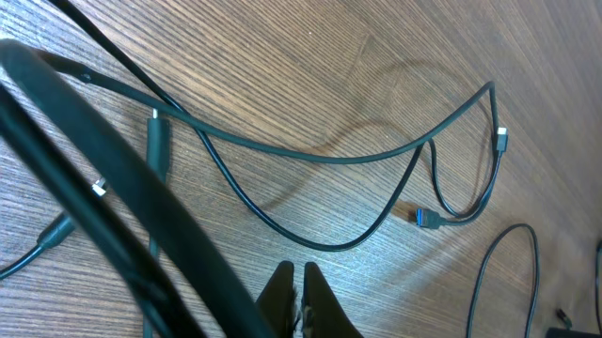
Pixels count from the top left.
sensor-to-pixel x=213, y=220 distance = 6 inches
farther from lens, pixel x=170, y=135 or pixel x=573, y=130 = Pixel x=573, y=130
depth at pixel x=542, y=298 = 15 inches
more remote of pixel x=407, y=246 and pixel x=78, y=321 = Pixel x=407, y=246
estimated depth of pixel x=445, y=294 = 11 inches
